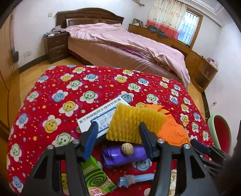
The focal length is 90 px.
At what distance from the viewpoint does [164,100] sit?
24.2 cm

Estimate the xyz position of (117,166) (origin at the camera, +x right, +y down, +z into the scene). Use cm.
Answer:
(-0.3, 9.7, 10.9)

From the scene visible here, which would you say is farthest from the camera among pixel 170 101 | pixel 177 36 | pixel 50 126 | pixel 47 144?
pixel 177 36

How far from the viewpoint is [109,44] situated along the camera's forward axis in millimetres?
894

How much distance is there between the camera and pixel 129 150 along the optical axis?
4.18 inches

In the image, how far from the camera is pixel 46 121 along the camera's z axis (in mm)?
134

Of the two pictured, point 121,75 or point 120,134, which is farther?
point 121,75

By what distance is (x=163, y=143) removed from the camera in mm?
70

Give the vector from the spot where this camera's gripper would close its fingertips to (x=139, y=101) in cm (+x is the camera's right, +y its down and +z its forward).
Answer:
(4.7, -3.1, 8.9)

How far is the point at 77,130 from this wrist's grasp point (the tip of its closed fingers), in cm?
7.5

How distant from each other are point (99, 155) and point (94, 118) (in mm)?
60

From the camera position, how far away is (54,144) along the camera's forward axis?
0.112m

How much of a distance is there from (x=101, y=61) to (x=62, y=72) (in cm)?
85.1

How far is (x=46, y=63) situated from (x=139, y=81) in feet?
5.902

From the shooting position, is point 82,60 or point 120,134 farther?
point 82,60

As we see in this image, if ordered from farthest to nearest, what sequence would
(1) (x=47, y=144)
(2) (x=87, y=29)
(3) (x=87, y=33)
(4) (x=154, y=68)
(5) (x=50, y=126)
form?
1. (2) (x=87, y=29)
2. (3) (x=87, y=33)
3. (4) (x=154, y=68)
4. (5) (x=50, y=126)
5. (1) (x=47, y=144)

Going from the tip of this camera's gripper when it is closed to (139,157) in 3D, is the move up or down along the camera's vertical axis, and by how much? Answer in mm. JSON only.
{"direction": "down", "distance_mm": 49}

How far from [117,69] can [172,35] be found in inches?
128.22

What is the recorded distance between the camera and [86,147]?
0.069 m

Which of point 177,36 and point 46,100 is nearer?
point 46,100

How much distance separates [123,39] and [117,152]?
3.584 ft

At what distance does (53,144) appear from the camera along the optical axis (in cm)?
11.2

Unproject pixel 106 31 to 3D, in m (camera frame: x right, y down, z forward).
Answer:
(-0.238, -1.303, 1.410)

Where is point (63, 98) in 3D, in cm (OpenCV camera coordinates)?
(-12.6, -0.3, 18.0)

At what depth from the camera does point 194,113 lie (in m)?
0.231

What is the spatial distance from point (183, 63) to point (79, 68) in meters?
1.369

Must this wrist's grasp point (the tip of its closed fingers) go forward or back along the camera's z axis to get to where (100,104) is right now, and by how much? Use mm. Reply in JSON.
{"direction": "forward", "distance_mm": 62}
